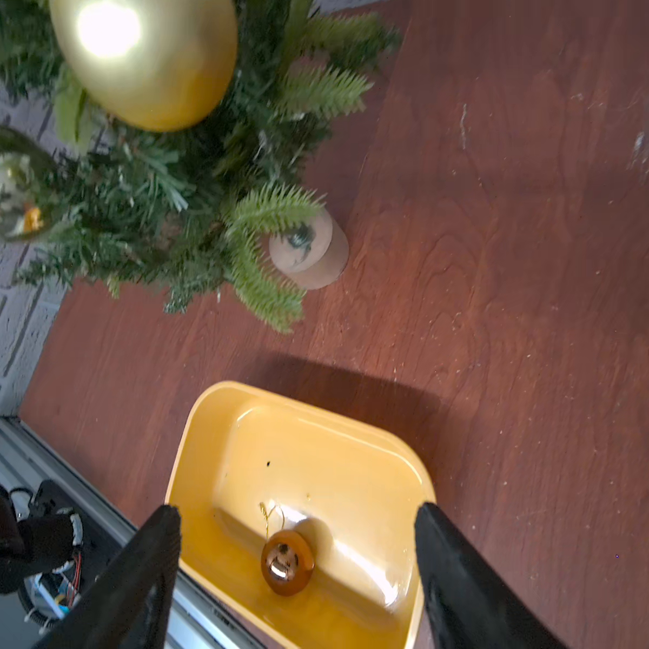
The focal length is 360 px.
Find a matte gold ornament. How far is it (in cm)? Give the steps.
Position in the image: (148, 52)
Opposite edges: (70, 65), (234, 65)
Apparent span = 234 - 70 = 164 px
Physical span ~ 5.0 cm
Depth = focal length * physical span / apparent span = 360 * 5.0 / 164 = 11.0 cm
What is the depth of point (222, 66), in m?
0.121
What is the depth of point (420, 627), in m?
0.291
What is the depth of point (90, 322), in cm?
60.2
